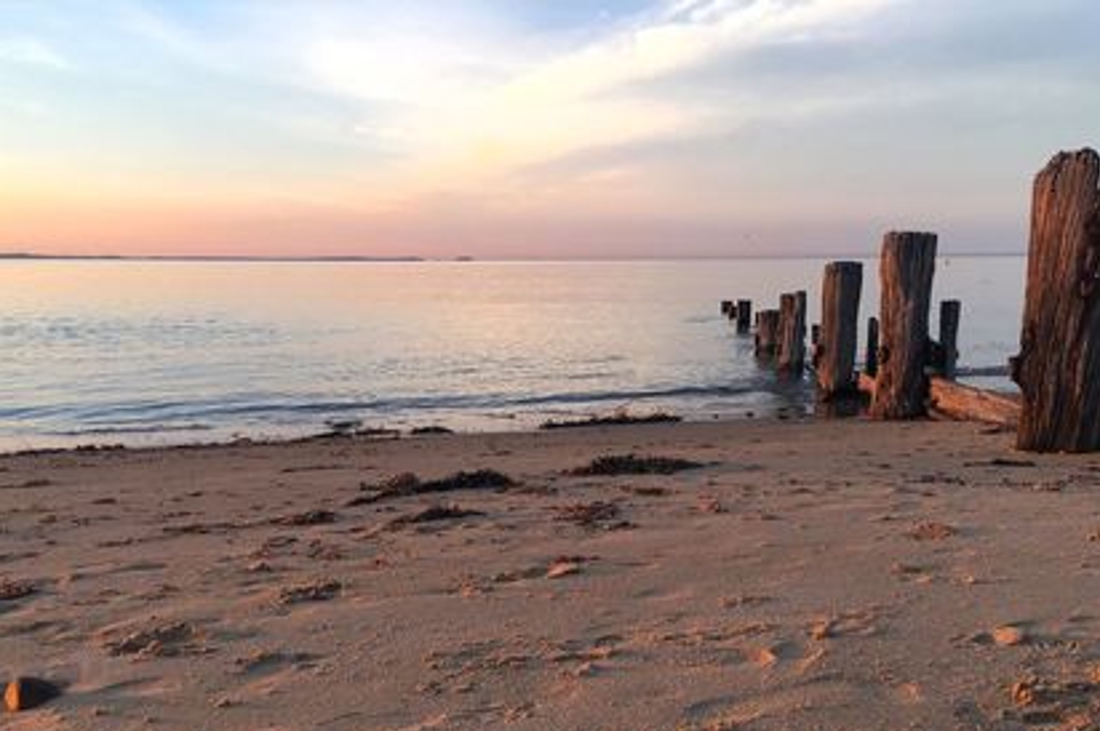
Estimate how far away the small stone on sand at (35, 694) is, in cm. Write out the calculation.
Edge pixels: (1, 696), (61, 689)
Physical size ≈ 18.3 cm
Apparent size = √((61 − 1)² + (696 − 689)²) = 60 px
Focal length ≈ 1090 px
Distance from the camera = focal length × physical size ÷ apparent size = 1090 × 18.3 ÷ 60 = 332.4 cm
